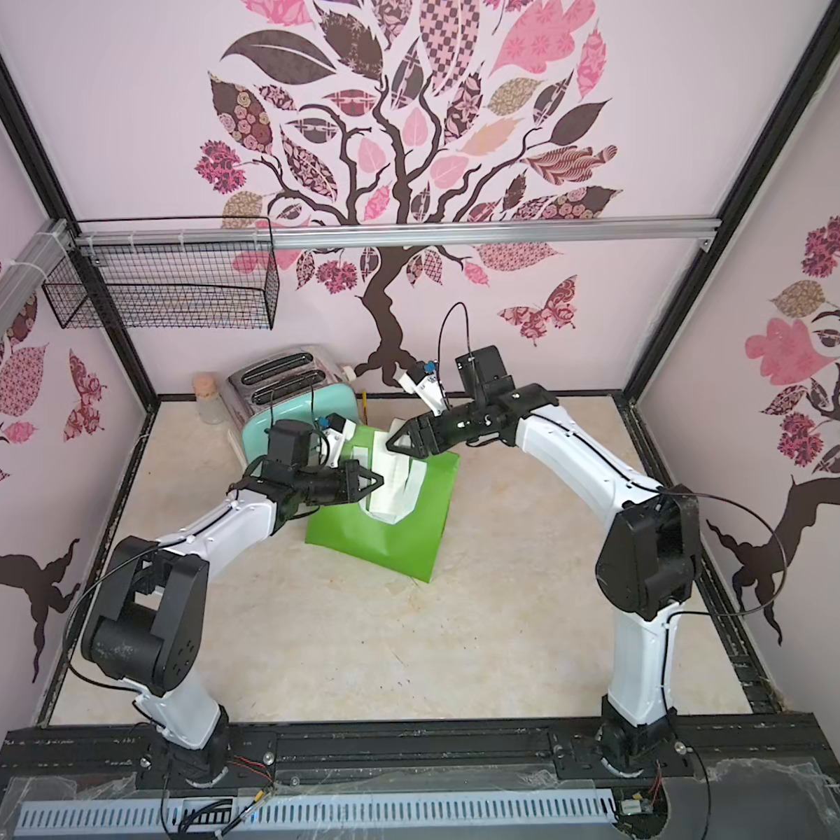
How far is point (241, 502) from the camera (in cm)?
63.6
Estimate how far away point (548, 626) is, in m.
0.88
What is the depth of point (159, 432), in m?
1.18
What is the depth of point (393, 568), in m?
0.90
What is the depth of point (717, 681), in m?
0.83
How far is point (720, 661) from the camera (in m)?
0.84
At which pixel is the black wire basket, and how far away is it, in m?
(91, 286), 0.978 m
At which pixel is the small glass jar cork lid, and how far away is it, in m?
(207, 385), 1.105 m
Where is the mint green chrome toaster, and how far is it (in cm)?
(306, 383), 100.4 cm
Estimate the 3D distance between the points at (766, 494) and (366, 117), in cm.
89.4
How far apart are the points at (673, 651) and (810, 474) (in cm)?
41.0
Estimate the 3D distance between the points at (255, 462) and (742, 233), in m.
0.96
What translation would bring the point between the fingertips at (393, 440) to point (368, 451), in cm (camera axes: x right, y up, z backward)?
-4.3, -1.9, 0.0
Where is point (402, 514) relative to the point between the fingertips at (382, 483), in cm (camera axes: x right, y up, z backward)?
3.3, -5.2, 1.3
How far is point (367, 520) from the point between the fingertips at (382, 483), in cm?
6.9
